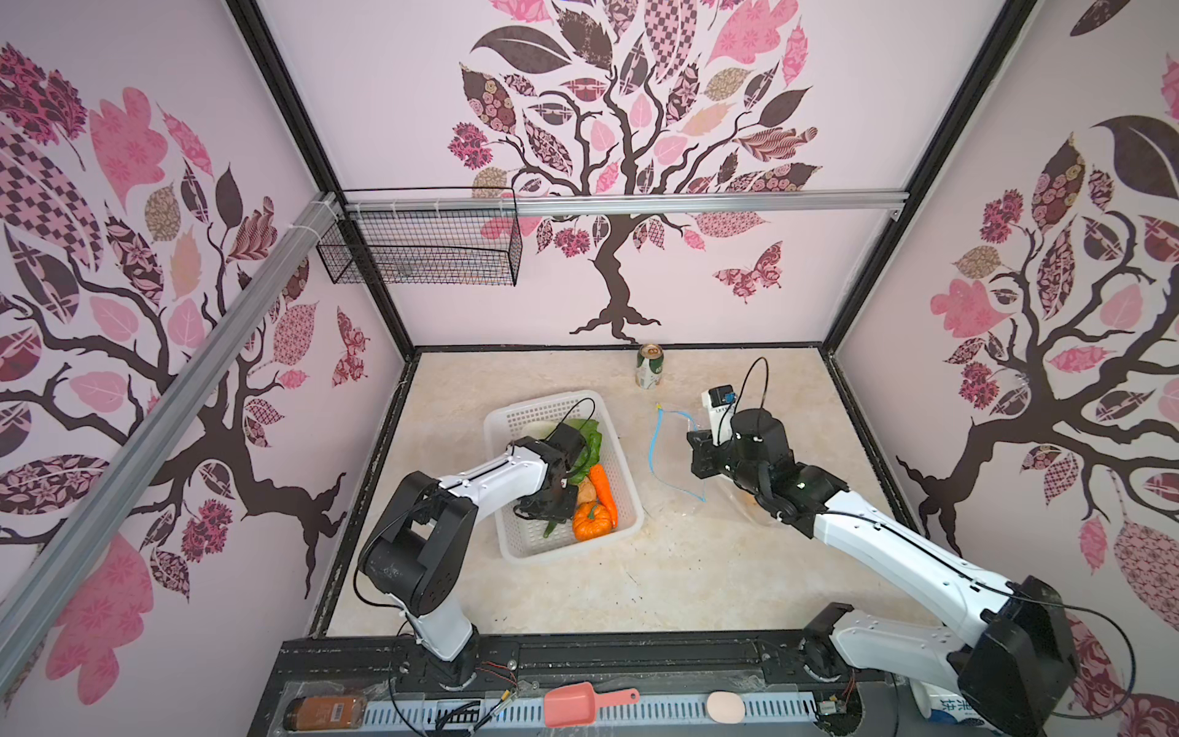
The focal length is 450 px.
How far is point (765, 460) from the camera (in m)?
0.60
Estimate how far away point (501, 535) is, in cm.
80.3
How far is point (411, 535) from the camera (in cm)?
50.1
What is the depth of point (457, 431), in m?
1.08
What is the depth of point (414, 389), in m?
1.16
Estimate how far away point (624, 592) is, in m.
0.84
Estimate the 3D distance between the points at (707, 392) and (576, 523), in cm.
36.6
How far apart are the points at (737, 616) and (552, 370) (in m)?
0.71
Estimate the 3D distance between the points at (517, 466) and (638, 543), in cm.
39.6
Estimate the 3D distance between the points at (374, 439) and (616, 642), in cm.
75.1
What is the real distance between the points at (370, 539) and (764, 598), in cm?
69.0
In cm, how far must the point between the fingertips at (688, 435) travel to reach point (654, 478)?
10.4
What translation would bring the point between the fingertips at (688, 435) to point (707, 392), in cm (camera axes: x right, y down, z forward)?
1.2, -7.8, -9.6
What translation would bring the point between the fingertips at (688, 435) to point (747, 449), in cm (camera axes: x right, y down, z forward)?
4.2, 0.0, -20.0
